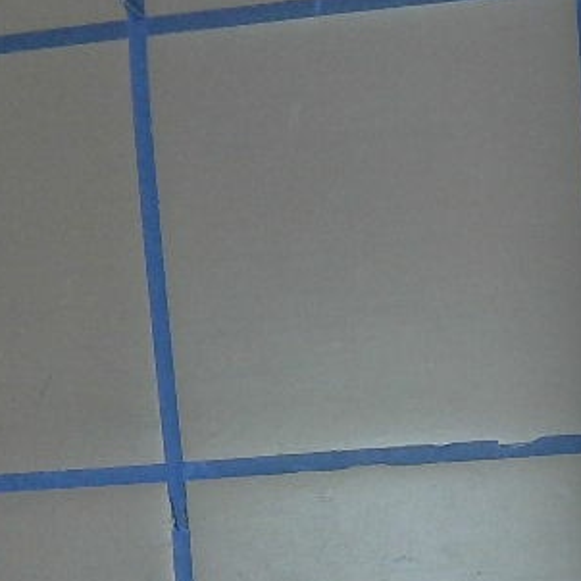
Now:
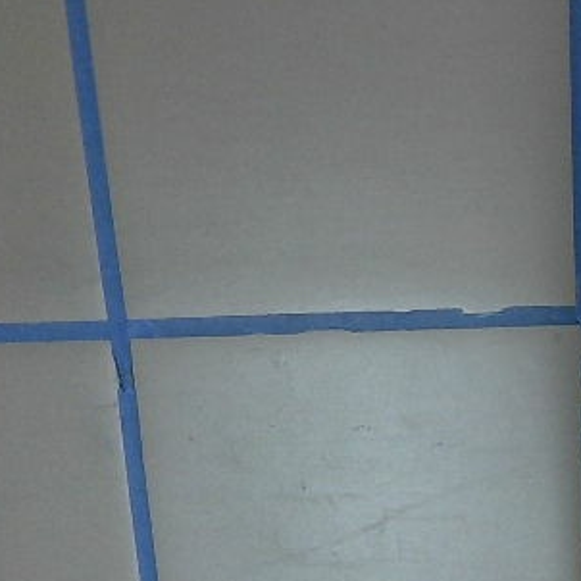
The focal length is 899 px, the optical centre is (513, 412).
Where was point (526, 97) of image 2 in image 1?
[550, 244]
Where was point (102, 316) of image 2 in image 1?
[161, 460]
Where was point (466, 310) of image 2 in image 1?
[501, 441]
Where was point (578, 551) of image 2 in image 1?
out of view
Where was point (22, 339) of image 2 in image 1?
[84, 484]
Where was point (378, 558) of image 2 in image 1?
out of view
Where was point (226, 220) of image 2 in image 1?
[276, 366]
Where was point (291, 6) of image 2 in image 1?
[337, 176]
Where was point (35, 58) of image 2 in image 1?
[110, 230]
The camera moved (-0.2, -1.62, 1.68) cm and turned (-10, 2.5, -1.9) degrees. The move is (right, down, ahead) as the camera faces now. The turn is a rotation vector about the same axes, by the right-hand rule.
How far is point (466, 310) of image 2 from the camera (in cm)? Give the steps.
Same point in image 1: (501, 441)
Lens distortion: small
Corrected for the turn = (501, 441) rotated by (10, -2.5, 1.9) degrees = (463, 282)
Disparity in y = 282 - 310 = -28 px
Pixels from centre = 282 - 412 = -130 px
Depth = (focal length * move down - pixels from centre * move ahead) / disparity = (899 * (-1.62) - (-130) * 1.68) / (-28) = (-1456.38 - (-218.4)) / (-28) = -1237.98 / (-28) = 44.2 cm
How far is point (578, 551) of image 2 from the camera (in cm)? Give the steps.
Same point in image 1: out of view, so can't triangulate
Depth ≈ 47.3 cm
